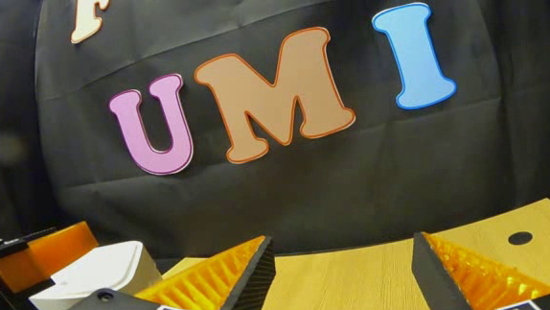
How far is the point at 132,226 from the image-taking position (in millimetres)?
898

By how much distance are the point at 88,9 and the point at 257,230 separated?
99.9cm

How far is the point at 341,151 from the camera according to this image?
31.88 inches

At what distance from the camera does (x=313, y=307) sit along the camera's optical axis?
592mm

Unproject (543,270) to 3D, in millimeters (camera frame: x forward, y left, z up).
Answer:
(402, -494, -275)

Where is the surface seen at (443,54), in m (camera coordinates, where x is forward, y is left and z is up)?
(0.723, -0.447, 0.308)

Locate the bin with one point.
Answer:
(98, 271)

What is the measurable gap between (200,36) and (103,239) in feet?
2.535

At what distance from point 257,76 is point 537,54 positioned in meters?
0.851

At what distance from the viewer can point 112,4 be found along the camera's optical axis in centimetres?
82.9

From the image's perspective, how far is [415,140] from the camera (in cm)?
77.2

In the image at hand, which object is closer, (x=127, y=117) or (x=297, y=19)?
(x=297, y=19)

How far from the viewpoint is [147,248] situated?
911 millimetres

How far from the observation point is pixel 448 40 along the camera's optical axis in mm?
713

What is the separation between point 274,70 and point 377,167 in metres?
0.394

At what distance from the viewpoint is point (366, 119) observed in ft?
2.585

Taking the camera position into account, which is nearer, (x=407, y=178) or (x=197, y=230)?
(x=407, y=178)
